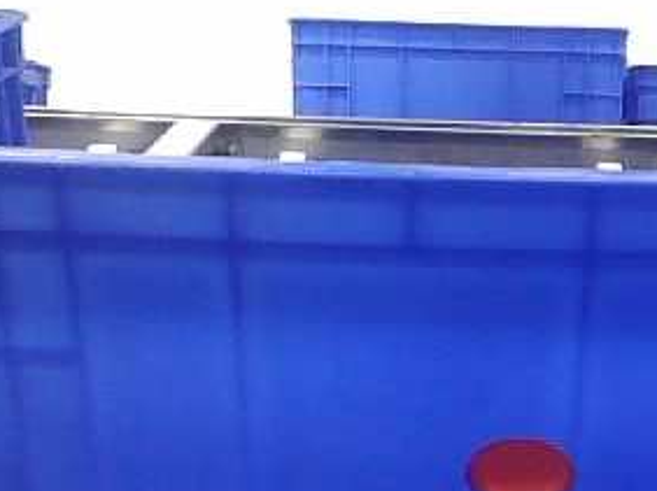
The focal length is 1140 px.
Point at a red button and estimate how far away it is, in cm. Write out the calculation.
Location: (520, 473)
Edge pixels: (467, 475), (574, 475)
Span in pixels = 574 - 467 = 107 px
True span ~ 3.8 cm
Distance = focal length * true span / span in pixels = 1140 * 3.8 / 107 = 40.5 cm
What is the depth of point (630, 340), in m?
0.46
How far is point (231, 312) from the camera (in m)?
0.45
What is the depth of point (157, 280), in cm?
44.8
